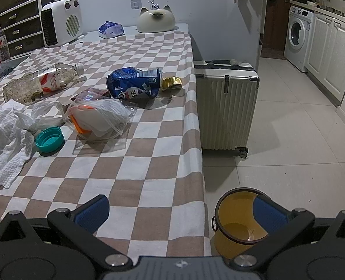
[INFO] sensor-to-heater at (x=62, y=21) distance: 0.795 metres
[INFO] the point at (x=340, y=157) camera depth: 1.255 metres
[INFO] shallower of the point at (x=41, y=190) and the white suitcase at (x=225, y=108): The point at (x=41, y=190)
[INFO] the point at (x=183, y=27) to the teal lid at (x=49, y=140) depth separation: 0.622 metres
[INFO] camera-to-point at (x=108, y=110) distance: 0.318 metres
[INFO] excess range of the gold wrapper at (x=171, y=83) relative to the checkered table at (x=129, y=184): 0.157 metres
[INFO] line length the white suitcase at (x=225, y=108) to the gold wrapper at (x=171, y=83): 0.745 metres
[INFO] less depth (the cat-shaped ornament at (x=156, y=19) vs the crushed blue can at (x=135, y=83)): The crushed blue can
